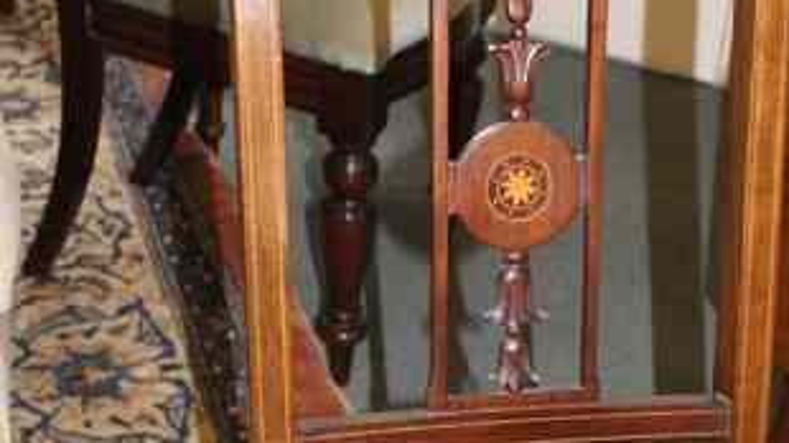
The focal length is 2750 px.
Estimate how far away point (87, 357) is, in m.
3.641
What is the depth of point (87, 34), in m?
3.529
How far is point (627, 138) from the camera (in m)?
4.519
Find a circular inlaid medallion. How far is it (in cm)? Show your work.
Position in the image: (517, 184)
Endpoints: (474, 235), (558, 136)
Apparent size = √((558 − 474)² + (235 − 136)²) = 130 px
True size ≈ 10.0 cm
Depth = focal length × true size / apparent size = 2750 × 10.0 / 130 = 211.5 cm
